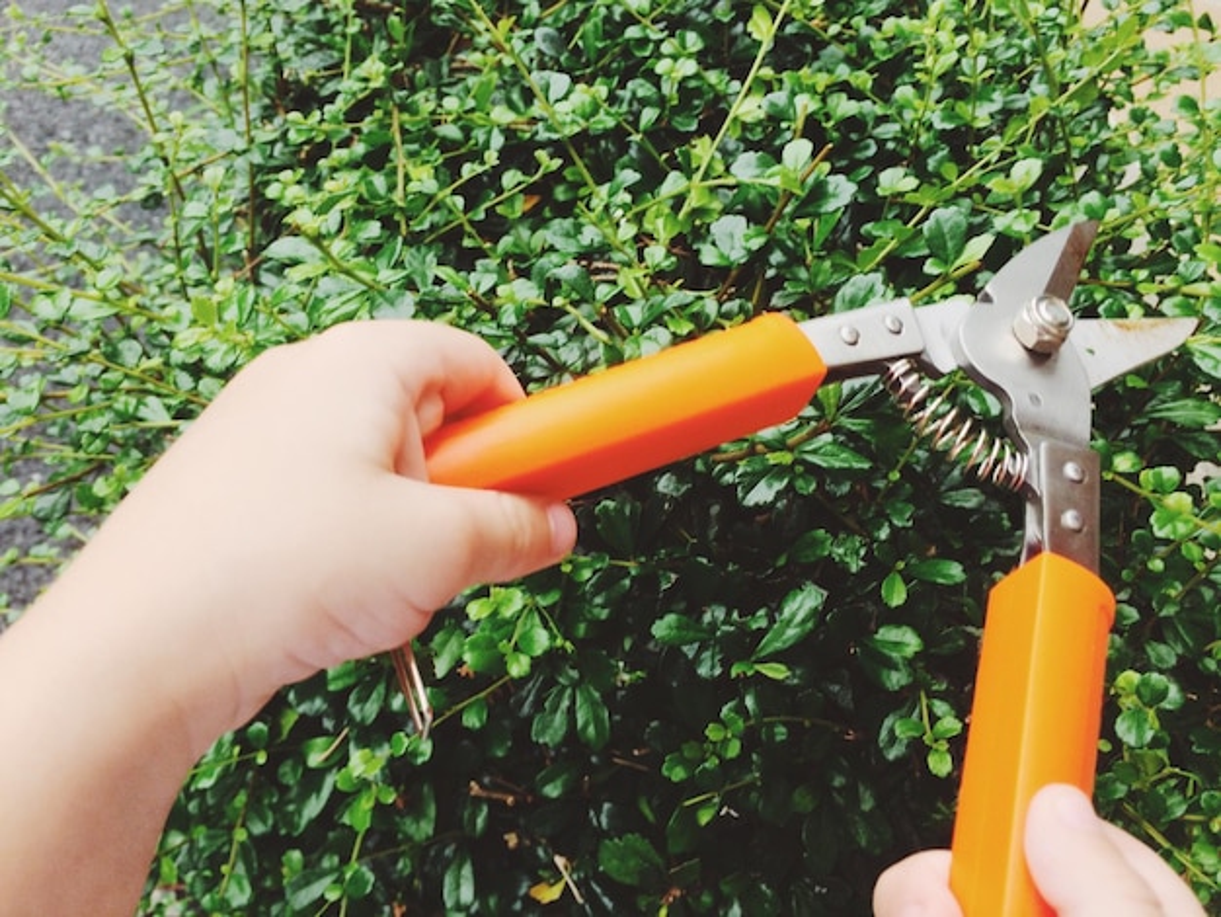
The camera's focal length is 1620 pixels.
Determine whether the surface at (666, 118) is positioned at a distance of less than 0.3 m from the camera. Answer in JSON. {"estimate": false}
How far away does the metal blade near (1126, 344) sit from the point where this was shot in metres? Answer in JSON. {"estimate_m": 0.407}
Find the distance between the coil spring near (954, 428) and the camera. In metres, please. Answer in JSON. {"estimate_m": 0.430}
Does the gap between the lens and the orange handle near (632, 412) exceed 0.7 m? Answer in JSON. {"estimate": false}
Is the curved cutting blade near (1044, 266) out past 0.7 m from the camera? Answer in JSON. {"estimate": false}
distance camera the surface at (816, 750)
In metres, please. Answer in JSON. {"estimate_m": 0.431}
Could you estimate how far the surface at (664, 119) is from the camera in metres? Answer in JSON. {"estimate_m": 0.480}
